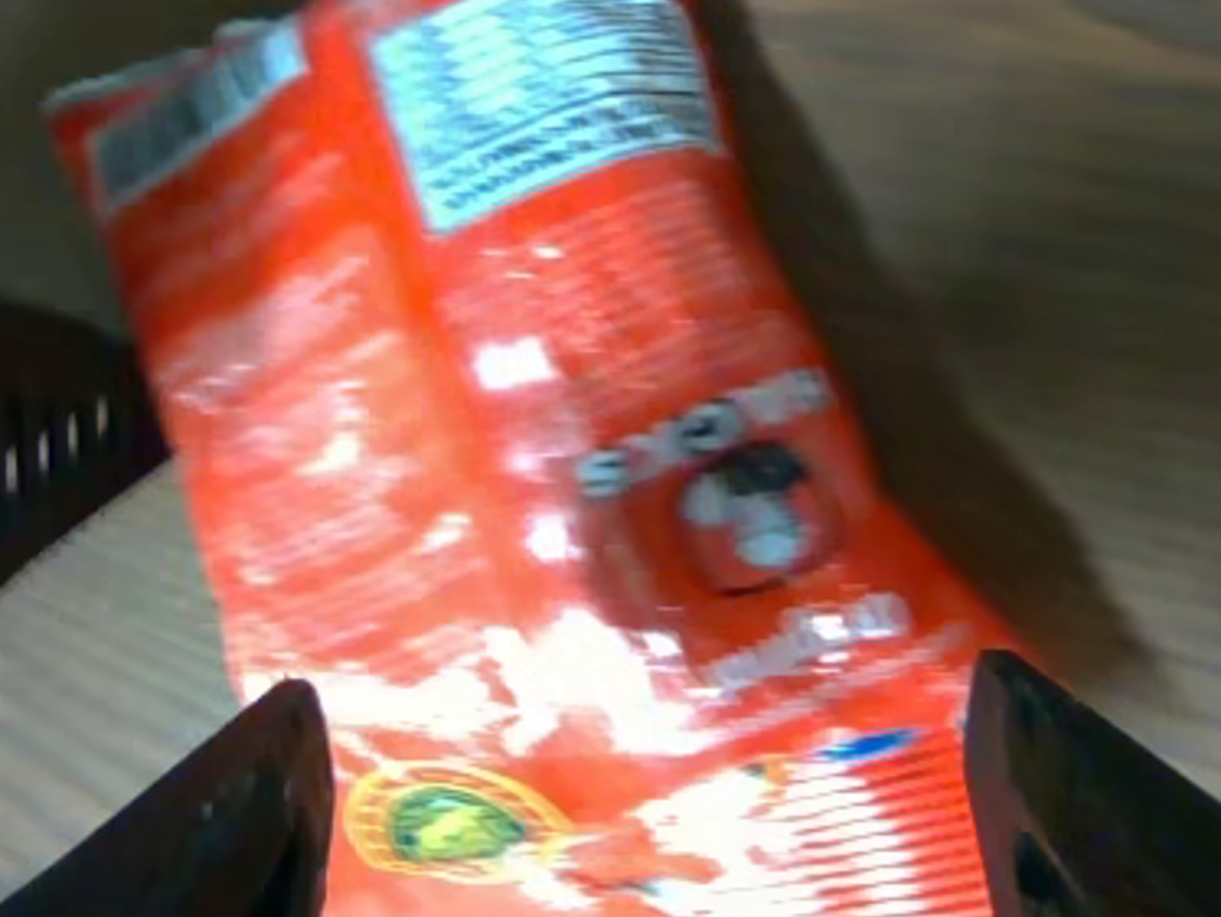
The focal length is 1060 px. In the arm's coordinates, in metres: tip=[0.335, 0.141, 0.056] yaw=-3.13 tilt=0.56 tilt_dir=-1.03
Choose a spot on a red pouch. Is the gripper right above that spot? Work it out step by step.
Red pouch: pixel (553, 533)
Spot straight below the gripper: (715, 666)
Gap right in the picture ≈ -0.021 m
Gap up in the picture ≈ 0.016 m
Picture right, in the arm's axes = (cos(yaw), sin(yaw)) = (cos(-3.13), sin(-3.13)) = (-1.000, -0.012)
Picture up, in the arm's axes = (-sin(yaw), cos(yaw)) = (0.012, -1.000)
Move = gap right × picture right + gap up × picture up = -0.021 × (-1.000, -0.012) + 0.016 × (0.012, -1.000) = (0.021, -0.016) m
Goal = tip + move = (0.335, 0.141) + (0.021, -0.016) = (0.356, 0.125) m
Length of the move = √(0.021² + (-0.016)²) = 0.026 m
Lined up (within 0.02 m)? 0.026 ≥ 0.02, so no
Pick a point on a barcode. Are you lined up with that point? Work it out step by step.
Barcode: pixel (161, 135)
Spot straight below the gripper: (715, 666)
Gap right in the picture ≈ -0.084 m
Gap up in the picture ≈ 0.073 m
Picture right, in the arm's axes = (cos(yaw), sin(yaw)) = (cos(-3.13), sin(-3.13)) = (-1.000, -0.012)
Picture up, in the arm's axes = (-sin(yaw), cos(yaw)) = (0.012, -1.000)
Move = gap right × picture right + gap up × picture up = -0.084 × (-1.000, -0.012) + 0.073 × (0.012, -1.000) = (0.085, -0.072) m
Goal = tip + move = (0.335, 0.141) + (0.085, -0.072) = (0.420, 0.069) m
Length of the move = √(0.085² + (-0.072)²) = 0.111 m
Lined up (within 0.02 m)? 0.111 ≥ 0.02, so no
